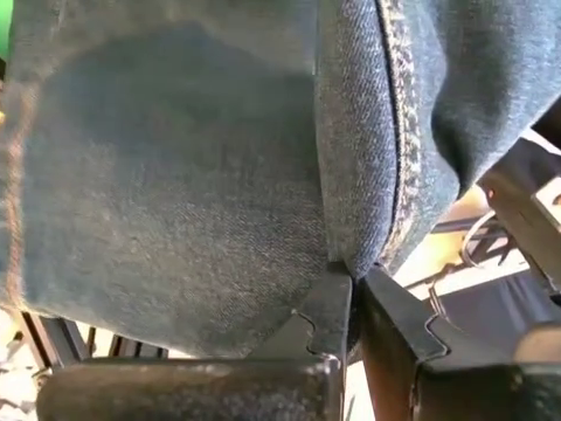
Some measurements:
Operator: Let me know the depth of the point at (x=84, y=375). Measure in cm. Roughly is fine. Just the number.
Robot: 4
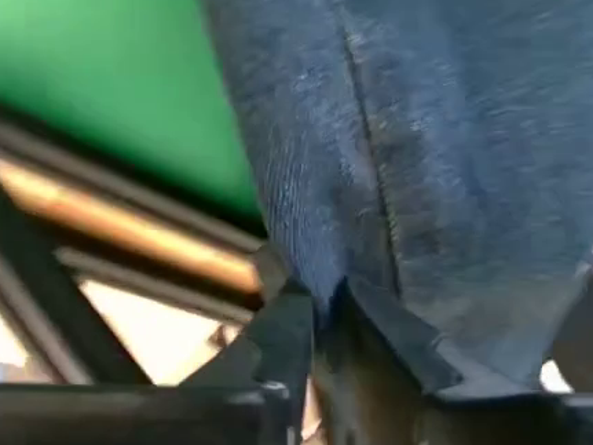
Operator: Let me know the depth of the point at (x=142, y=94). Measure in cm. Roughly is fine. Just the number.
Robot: 19
